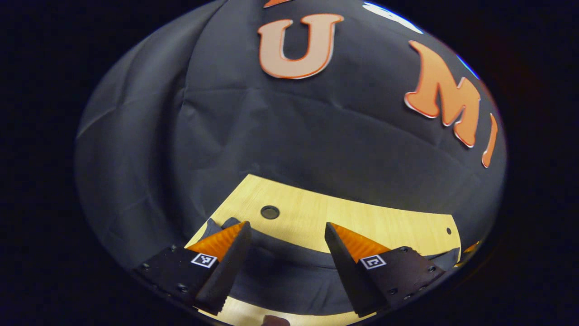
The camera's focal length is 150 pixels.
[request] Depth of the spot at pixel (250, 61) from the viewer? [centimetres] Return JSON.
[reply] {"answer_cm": 37.6}
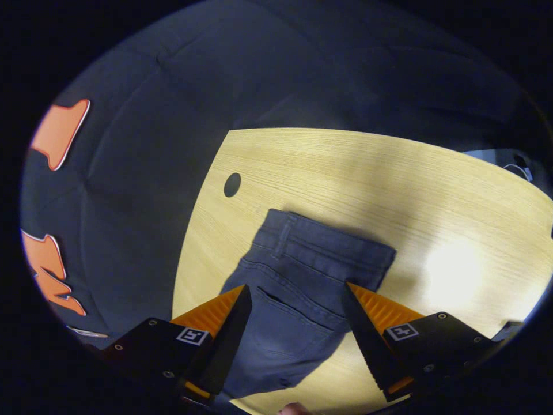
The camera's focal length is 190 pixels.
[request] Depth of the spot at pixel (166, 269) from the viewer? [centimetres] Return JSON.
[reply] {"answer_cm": 43.6}
